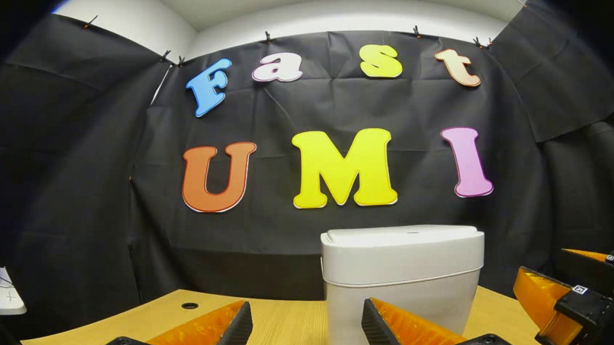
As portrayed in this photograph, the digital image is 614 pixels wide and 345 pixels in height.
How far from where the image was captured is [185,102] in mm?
939

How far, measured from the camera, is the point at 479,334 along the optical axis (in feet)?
0.835

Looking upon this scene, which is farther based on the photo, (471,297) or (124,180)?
(124,180)

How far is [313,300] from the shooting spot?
1.947ft

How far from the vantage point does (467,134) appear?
2.282 feet

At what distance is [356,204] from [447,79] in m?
0.733

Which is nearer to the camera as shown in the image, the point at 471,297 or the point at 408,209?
the point at 471,297

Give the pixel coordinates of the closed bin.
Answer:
(401, 303)

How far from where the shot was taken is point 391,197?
68.4cm

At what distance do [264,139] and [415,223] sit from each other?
59.8 centimetres

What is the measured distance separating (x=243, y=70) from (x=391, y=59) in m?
0.652

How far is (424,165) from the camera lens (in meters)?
0.699

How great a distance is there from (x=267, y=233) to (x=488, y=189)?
0.774 metres

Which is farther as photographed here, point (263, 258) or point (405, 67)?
point (405, 67)

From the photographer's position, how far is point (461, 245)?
0.184 meters

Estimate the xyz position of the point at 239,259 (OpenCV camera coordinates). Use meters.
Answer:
(-0.211, 0.297, 0.643)

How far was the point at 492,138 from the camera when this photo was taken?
666 mm

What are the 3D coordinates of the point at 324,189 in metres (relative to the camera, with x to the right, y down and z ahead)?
(0.054, 0.058, 0.712)
